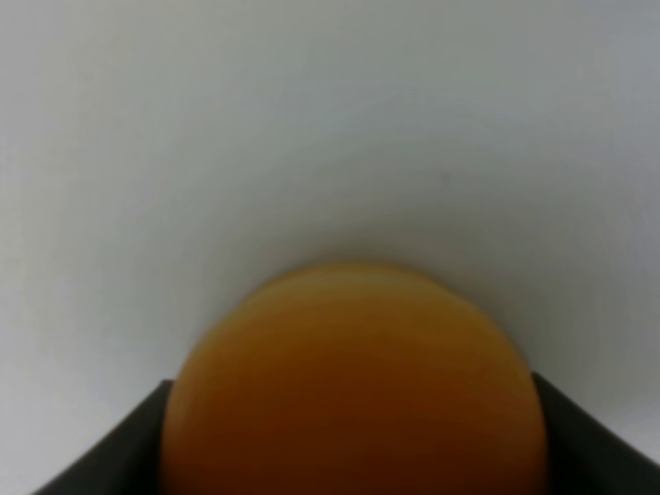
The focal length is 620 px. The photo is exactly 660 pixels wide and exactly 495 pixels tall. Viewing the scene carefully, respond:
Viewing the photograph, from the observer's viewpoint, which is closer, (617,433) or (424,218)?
(617,433)

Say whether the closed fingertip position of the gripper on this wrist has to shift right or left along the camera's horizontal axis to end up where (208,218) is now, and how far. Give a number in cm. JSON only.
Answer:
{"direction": "left", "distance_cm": 2.9}

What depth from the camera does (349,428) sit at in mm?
89

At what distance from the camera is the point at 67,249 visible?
13.4cm

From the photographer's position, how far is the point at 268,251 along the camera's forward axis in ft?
0.427

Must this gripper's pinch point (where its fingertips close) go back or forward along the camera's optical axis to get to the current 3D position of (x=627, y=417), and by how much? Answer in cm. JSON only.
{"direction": "back", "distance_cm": 2.4}

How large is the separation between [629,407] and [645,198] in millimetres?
43

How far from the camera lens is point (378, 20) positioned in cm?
11.4

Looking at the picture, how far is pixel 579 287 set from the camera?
12.7 cm

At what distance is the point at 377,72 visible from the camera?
11.7 centimetres

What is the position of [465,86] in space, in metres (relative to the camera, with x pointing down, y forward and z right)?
(-0.031, 0.116, 0.025)

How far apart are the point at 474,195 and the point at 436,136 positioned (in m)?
0.014

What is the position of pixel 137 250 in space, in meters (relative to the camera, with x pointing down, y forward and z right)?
(0.000, 0.133, -0.041)

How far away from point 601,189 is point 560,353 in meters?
0.035

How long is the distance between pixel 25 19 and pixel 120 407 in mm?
75

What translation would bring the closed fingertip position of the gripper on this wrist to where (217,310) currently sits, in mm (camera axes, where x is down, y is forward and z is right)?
(-18, 16, -29)

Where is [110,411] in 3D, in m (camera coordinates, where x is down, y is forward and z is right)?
(0.027, 0.108, -0.037)

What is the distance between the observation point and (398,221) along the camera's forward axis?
0.412ft

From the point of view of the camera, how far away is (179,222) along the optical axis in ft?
0.425

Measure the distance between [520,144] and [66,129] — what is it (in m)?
0.089

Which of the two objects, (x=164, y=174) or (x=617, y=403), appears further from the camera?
(x=164, y=174)

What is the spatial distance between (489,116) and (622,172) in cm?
2.7

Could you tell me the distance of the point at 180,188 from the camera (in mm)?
127

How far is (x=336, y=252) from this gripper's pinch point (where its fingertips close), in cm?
3.2
